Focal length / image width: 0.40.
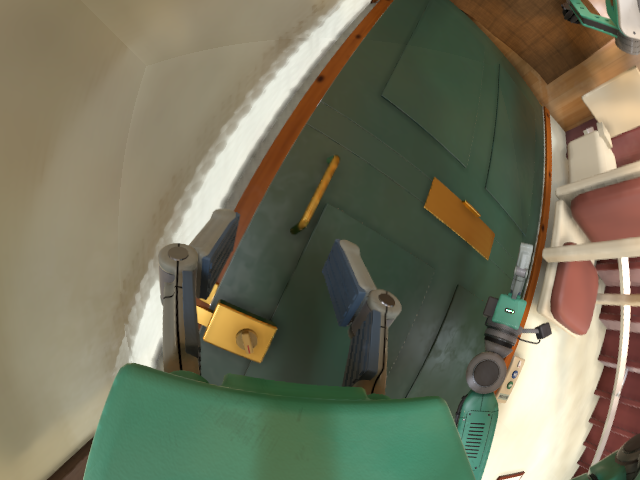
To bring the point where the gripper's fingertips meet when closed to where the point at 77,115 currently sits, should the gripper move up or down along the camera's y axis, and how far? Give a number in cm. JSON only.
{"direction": "up", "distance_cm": 9.6}

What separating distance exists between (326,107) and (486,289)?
1.963ft

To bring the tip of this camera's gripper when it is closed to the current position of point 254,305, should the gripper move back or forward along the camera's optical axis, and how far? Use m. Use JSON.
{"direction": "forward", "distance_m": 0.272}

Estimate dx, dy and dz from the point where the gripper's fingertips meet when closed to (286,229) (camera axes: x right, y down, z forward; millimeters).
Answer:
(-36, -24, 290)

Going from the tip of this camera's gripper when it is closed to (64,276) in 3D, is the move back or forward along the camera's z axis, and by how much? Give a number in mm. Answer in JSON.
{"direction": "forward", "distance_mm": 27}

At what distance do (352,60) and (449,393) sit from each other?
0.85 meters

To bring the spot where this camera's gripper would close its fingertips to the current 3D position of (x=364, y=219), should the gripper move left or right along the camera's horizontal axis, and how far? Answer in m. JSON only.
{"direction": "right", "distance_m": 0.099}

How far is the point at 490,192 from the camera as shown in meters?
0.58

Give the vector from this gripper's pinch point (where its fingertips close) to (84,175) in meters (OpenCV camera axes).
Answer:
(-0.175, -0.060, 0.018)

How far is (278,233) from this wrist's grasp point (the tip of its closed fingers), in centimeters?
29.0

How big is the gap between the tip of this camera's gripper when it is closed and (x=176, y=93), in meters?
0.22

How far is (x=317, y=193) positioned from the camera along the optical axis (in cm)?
37.9

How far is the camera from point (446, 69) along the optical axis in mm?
548

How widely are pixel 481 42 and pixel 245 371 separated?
4.179 feet

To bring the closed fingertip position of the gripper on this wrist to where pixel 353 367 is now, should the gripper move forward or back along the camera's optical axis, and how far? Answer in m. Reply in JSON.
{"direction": "back", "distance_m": 0.044}

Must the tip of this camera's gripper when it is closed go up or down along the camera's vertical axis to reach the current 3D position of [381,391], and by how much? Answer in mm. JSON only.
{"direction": "down", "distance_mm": 40}

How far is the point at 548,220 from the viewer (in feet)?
2.36

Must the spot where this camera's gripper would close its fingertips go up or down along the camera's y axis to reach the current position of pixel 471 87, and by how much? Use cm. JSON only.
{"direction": "up", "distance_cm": 46.4}

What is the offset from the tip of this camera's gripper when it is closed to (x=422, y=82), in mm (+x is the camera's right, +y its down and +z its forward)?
(269, -392, 387)

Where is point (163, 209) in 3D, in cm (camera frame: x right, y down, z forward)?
(-21.4, -4.2, 30.5)
